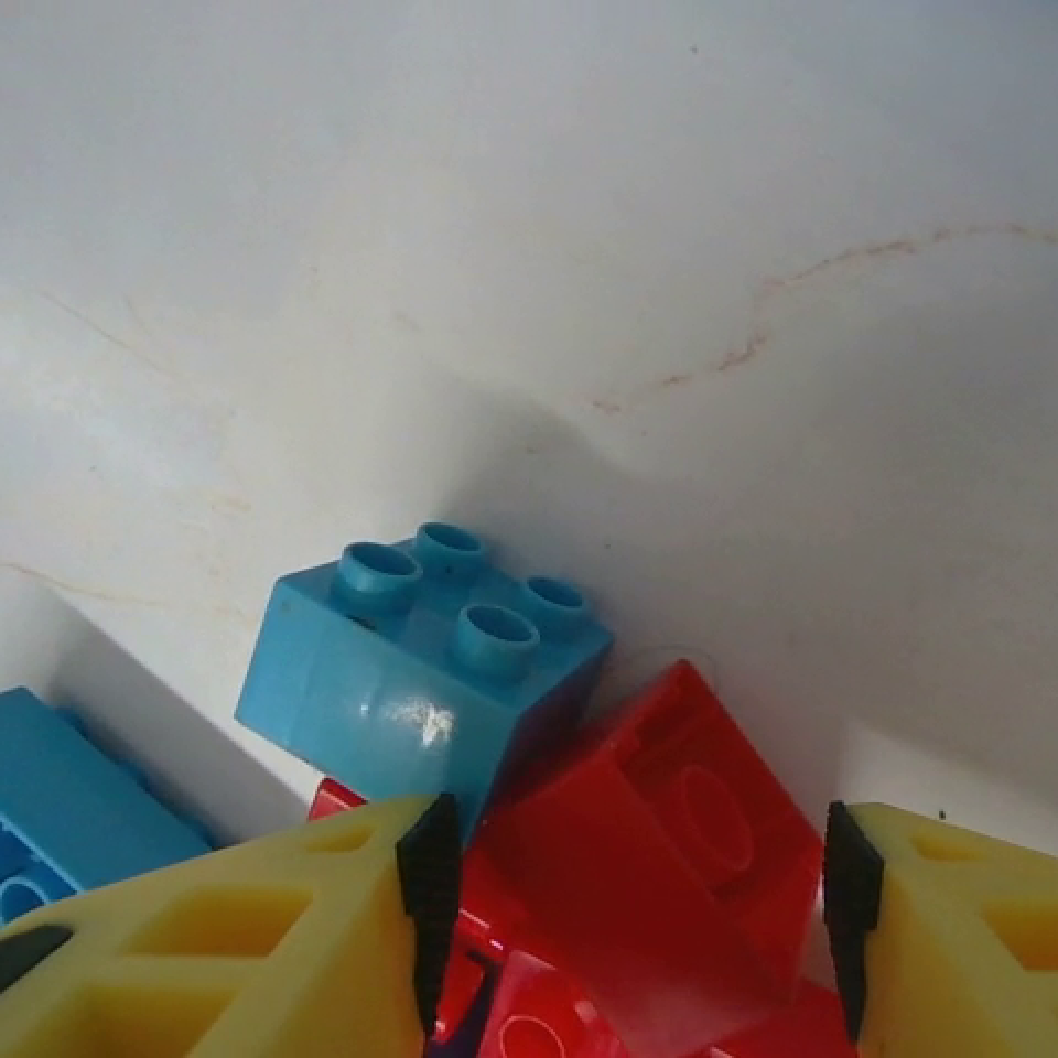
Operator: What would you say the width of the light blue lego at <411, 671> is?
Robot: About 36 mm, judging by the image.
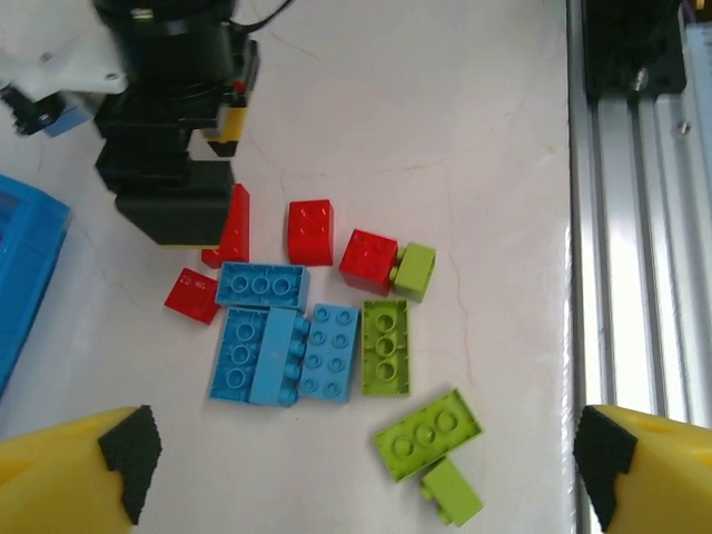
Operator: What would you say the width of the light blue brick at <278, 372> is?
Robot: About 29 mm, judging by the image.
